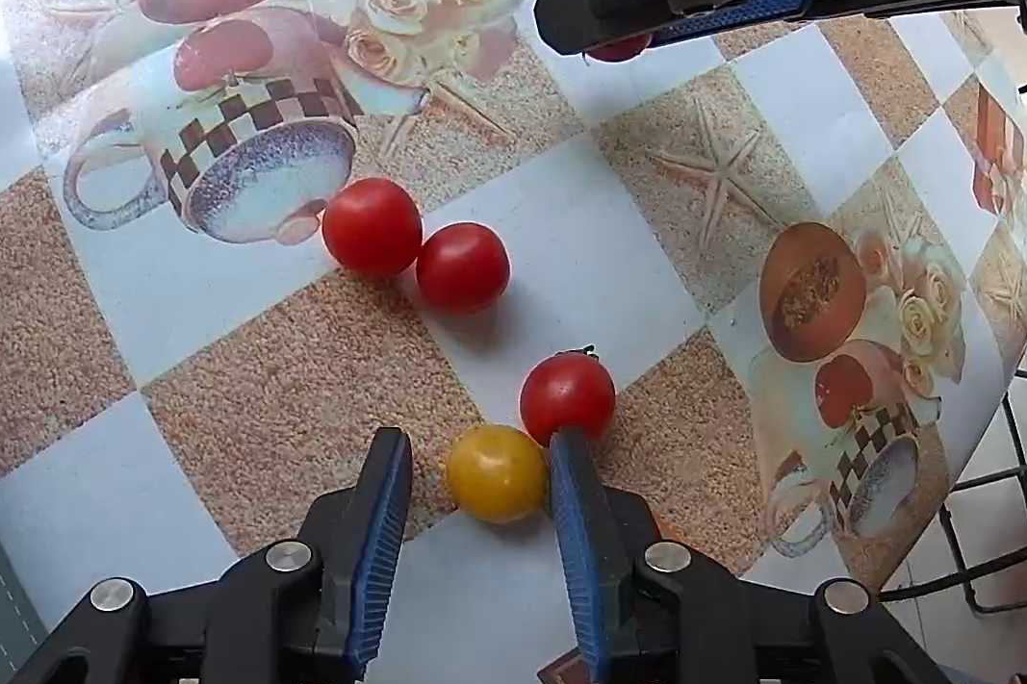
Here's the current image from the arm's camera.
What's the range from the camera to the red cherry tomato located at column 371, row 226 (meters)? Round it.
0.12 m.
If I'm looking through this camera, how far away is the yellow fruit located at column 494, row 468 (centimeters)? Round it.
12 cm.
